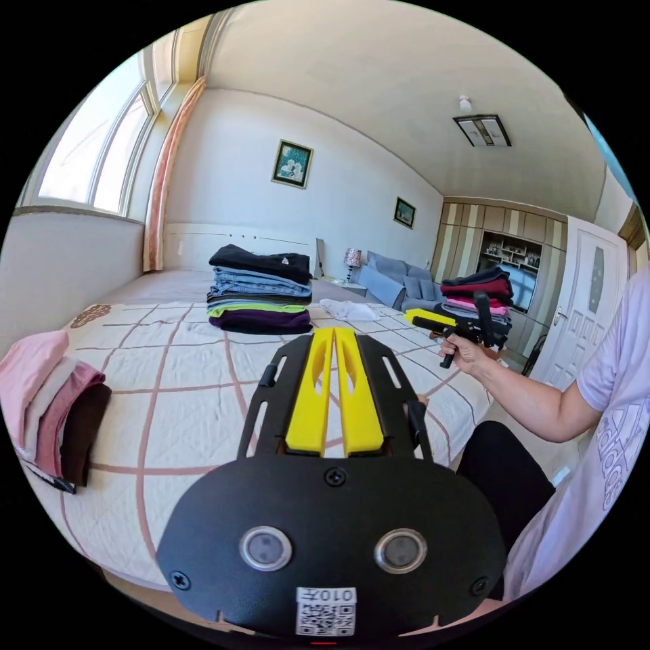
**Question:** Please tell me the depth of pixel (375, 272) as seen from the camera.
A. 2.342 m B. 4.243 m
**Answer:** A

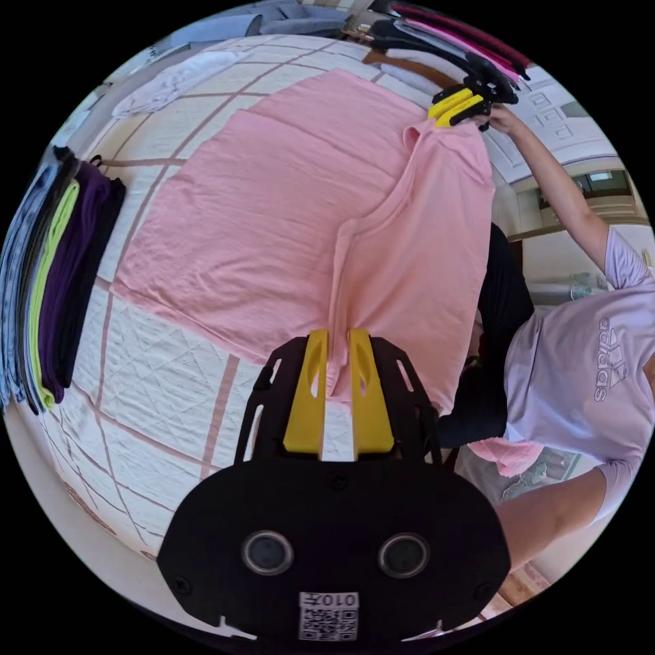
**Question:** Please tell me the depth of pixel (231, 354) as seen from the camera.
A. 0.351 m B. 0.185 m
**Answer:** B

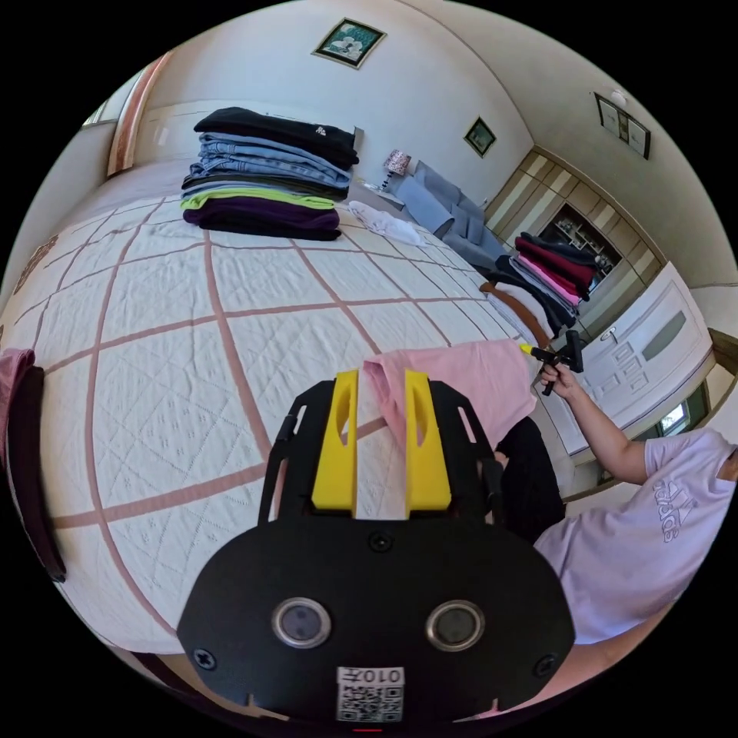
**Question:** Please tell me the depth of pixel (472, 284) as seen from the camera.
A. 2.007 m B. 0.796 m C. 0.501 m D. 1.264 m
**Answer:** B

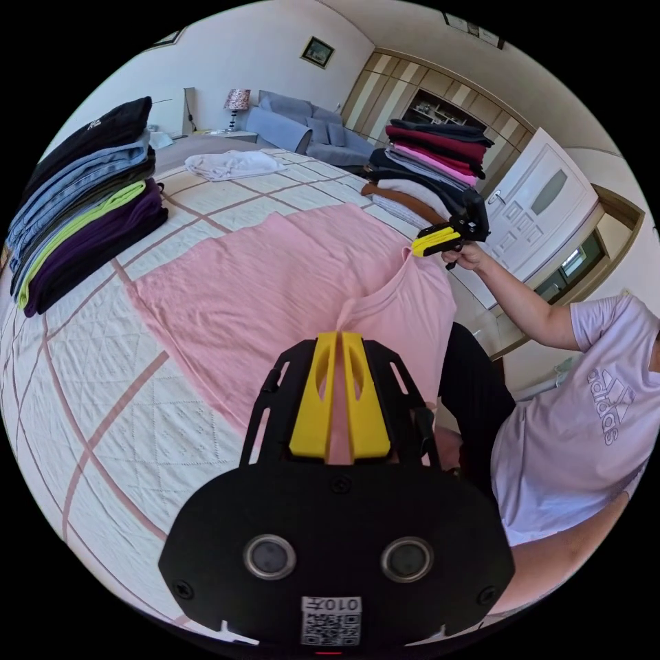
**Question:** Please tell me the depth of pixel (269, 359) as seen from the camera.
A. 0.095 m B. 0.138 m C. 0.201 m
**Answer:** C

